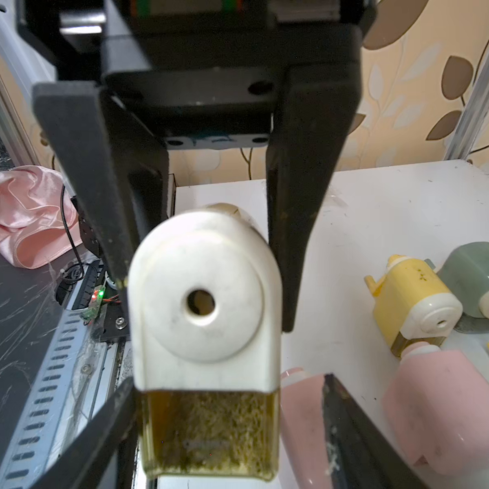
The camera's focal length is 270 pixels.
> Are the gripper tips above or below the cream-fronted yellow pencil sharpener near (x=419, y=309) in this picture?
below
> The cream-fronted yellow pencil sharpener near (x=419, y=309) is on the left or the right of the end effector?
right
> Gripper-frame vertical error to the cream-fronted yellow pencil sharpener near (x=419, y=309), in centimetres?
down by 8.4 cm
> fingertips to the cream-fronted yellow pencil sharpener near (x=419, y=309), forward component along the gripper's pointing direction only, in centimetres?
14.4 cm
